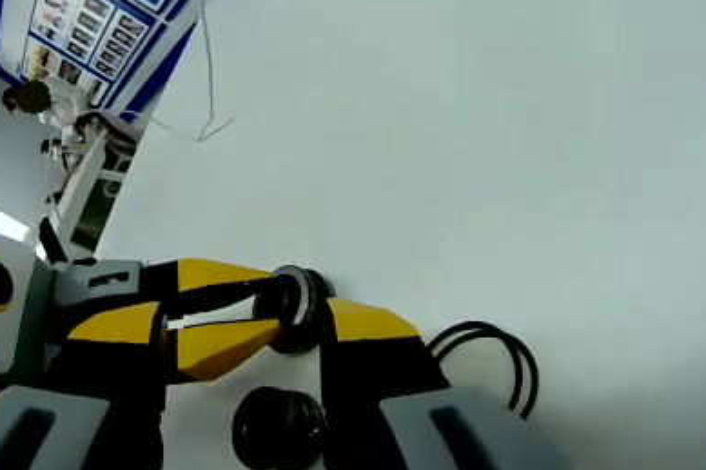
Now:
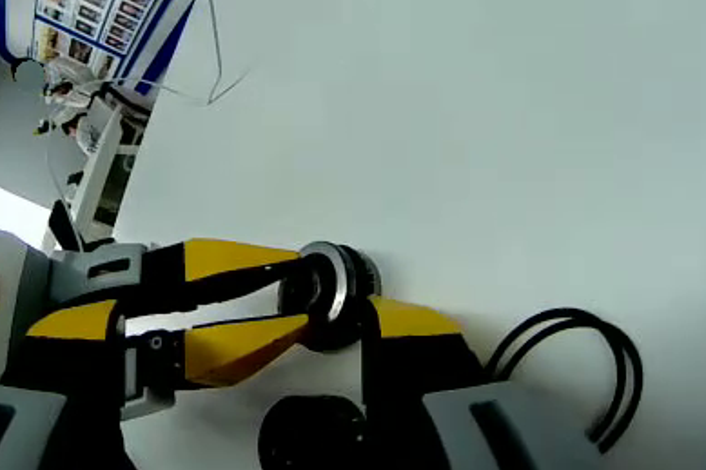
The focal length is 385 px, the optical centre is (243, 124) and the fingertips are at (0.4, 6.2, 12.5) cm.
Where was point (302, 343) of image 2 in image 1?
[270, 346]
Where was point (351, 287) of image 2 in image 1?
[312, 302]
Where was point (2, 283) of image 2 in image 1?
[16, 286]
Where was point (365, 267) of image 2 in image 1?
[325, 287]
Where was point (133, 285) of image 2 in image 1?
[132, 294]
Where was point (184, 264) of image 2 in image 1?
[177, 278]
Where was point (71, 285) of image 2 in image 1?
[72, 293]
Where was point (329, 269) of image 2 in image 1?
[295, 287]
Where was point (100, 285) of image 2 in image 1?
[102, 293]
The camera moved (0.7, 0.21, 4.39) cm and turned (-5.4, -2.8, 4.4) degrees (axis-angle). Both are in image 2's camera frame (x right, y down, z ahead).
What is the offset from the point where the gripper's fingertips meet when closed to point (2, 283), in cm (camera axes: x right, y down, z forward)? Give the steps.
Match in image 1: (16, 286)
Lens distortion: too large to triangulate
Depth by eye ≈ 13.1 cm
Right of the camera ≈ -10.3 cm
Down from the camera ≈ 6.8 cm
From the fingertips = (right, down, depth) − fingertips = (-10.3, 6.8, 13.1) − (0.4, 6.2, 12.5) = (-10.7, 0.6, 0.6) cm
Between the fingers? no
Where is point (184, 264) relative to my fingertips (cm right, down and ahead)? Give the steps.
Match in image 1: (177, 278)
Lens distortion: too large to triangulate
Depth by eye ≈ 15.0 cm
Right of the camera ≈ -2.5 cm
Down from the camera ≈ 5.8 cm
From the fingertips = (right, down, depth) − fingertips = (-2.5, 5.8, 15.0) − (0.4, 6.2, 12.5) = (-2.9, -0.4, 2.5) cm
Between the fingers? no
